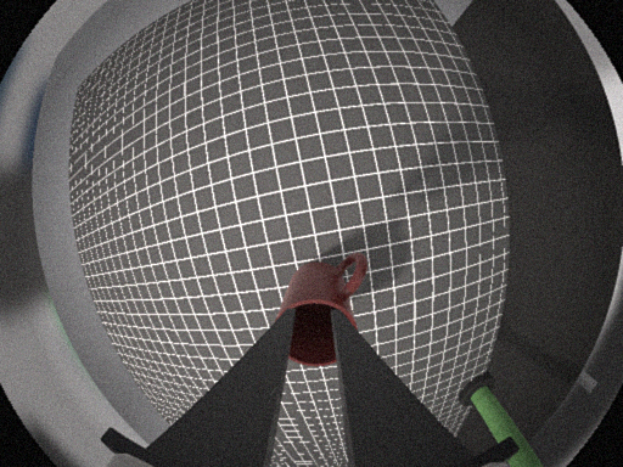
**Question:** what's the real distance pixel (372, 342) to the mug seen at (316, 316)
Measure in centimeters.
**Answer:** 9.7 cm

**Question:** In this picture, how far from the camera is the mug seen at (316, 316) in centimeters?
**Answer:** 24.5 cm

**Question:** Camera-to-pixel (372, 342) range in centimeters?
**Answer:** 26.5 cm

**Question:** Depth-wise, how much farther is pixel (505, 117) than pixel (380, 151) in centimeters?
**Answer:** 9.2 cm

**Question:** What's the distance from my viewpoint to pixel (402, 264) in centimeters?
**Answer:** 24.6 cm

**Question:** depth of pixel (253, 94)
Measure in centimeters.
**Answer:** 22.2 cm

